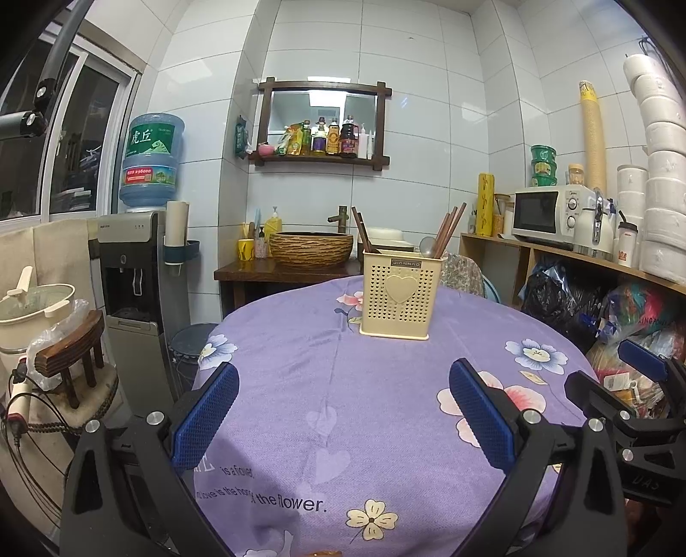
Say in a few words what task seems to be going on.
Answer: Handling chopsticks and a utensil holder
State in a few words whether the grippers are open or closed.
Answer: Open
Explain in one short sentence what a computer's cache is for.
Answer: A cache keeps frequently used data close at hand so it can be accessed faster.
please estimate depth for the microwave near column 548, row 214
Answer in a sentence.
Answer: Looking through the camera, the microwave near column 548, row 214 is about 84.4 centimetres away.
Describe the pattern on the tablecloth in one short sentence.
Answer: It is purple with printed flowers, pale hearts and some lettering.
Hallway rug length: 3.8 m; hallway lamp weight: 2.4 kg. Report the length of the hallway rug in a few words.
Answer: 3.8 m
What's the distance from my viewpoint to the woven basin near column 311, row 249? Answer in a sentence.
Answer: The woven basin near column 311, row 249 lies at roughly 103.0 centimetres from the camera.
